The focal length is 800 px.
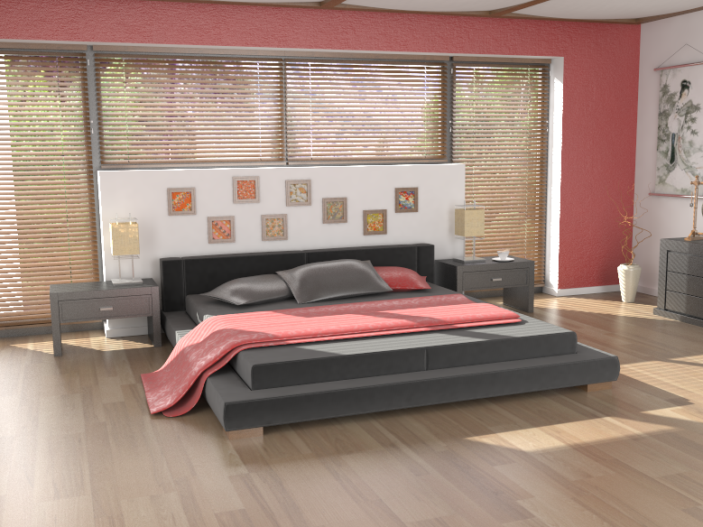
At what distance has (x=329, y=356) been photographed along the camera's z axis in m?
3.96

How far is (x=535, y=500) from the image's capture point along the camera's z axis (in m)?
3.02

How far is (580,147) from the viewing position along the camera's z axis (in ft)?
23.4

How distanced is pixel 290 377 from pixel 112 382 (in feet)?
4.44

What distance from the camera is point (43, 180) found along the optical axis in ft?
19.1

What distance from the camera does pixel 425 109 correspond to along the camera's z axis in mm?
6767

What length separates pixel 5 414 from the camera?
13.4ft

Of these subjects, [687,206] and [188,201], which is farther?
[687,206]

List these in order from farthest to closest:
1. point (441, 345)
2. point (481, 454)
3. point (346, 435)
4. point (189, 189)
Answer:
point (189, 189) → point (441, 345) → point (346, 435) → point (481, 454)

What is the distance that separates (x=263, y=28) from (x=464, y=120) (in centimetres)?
192

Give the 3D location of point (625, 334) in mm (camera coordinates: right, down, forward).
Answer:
(1956, 505, 5708)

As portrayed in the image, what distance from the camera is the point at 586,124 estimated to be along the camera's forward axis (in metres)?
7.10

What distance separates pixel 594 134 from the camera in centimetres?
715

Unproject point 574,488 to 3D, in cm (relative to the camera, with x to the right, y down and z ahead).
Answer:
(87, 88, 312)

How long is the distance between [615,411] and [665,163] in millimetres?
3607

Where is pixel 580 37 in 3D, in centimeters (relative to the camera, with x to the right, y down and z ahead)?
(199, -196, 698)

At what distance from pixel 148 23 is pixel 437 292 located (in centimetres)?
283

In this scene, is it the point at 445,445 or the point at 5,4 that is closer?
the point at 445,445

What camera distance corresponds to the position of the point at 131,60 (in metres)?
5.90

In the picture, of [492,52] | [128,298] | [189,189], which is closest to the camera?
[128,298]

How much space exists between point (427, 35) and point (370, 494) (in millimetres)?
4393

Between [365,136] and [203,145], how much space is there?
1.34 metres

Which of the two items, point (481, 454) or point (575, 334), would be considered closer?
point (481, 454)
